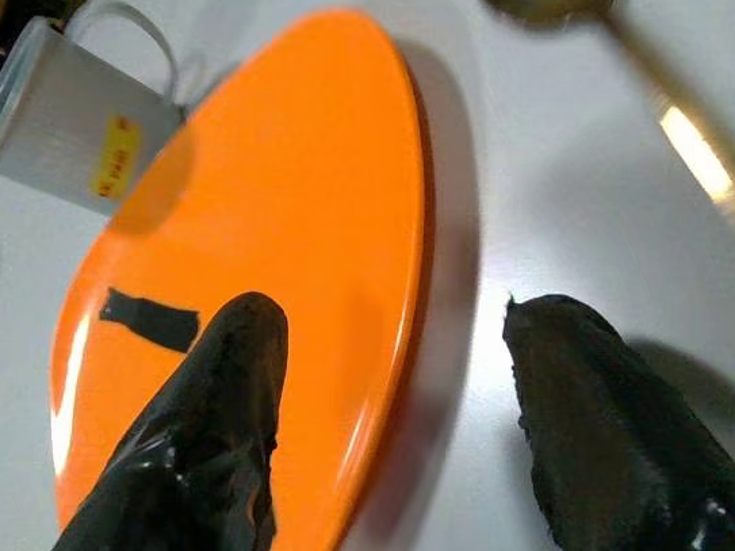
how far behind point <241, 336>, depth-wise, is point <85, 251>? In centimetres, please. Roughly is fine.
25
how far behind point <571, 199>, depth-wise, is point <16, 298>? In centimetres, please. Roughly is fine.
28
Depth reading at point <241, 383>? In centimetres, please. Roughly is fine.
8
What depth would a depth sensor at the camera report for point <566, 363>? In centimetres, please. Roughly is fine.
8
